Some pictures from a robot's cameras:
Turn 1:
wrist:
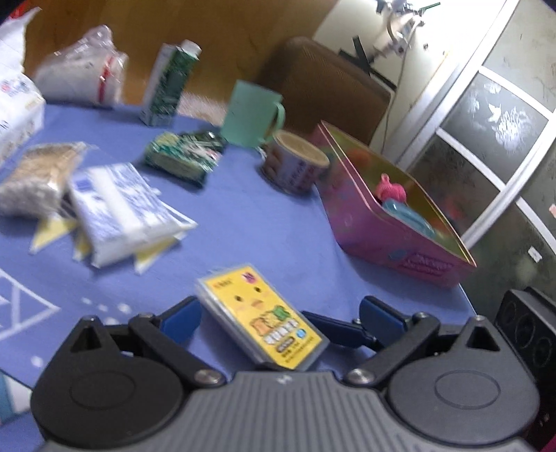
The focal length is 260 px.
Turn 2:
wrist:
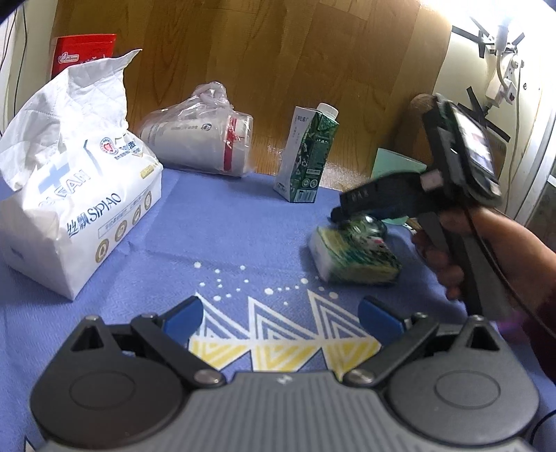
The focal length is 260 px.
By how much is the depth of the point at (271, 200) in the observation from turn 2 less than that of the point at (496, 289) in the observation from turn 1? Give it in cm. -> 15.8cm
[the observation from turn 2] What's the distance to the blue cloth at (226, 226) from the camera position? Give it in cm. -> roughly 23.9cm
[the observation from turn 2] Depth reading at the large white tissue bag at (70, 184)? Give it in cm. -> roughly 11.9cm
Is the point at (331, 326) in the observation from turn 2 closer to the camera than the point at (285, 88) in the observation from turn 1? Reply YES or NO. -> YES
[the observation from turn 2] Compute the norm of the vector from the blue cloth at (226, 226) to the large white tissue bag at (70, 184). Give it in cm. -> roughly 14.6cm
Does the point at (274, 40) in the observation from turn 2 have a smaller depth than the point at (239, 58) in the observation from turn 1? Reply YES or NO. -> YES
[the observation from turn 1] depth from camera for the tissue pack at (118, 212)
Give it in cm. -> roughly 16.0cm
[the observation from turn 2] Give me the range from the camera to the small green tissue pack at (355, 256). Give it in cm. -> roughly 20.8cm
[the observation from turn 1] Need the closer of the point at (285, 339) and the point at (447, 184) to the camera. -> the point at (285, 339)
